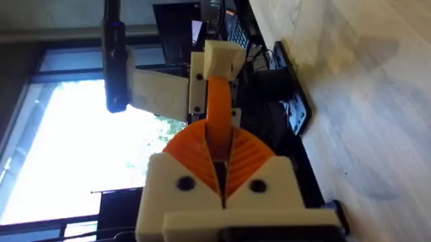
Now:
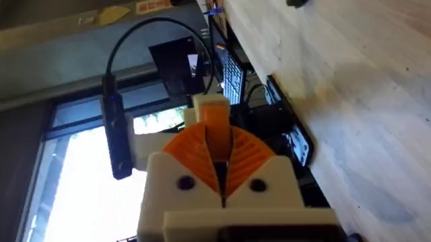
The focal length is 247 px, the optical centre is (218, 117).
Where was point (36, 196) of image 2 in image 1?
[14, 137]
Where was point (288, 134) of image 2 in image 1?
[286, 102]
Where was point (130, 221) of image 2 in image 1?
[106, 178]
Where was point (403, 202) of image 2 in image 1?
[396, 165]
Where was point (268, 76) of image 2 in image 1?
[277, 42]
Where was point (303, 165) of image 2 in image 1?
[296, 134]
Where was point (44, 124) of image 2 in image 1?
[30, 66]
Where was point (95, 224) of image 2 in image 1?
[71, 175]
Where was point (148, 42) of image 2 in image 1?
[152, 1]
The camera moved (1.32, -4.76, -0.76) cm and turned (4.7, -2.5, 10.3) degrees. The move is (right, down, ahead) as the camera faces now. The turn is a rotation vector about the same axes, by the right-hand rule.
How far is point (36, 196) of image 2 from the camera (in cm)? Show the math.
Match in image 1: (14, 137)
Lens distortion: small
Corrected for the turn = (14, 137) rotated by (-4.7, 2.5, -10.3) degrees = (37, 191)
Parallax in y = 191 - 196 = -5 px, too small to triangulate
Depth ≈ 261.5 cm
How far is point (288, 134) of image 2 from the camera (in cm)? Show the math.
Match in image 1: (286, 102)
Lens distortion: small
Corrected for the turn = (286, 102) rotated by (-4.7, 2.5, -10.3) degrees = (295, 109)
Parallax in y = 109 - 134 = -25 px
Pixels from centre = 109 - 117 = -8 px
Depth = (focal length * move down - pixels from centre * move ahead) / parallax = (247 * (-4.76) - (-8) * (-0.76)) / (-25) = (-1175.72 - 6.08) / (-25) = -1181.8 / (-25) = 47.3 cm
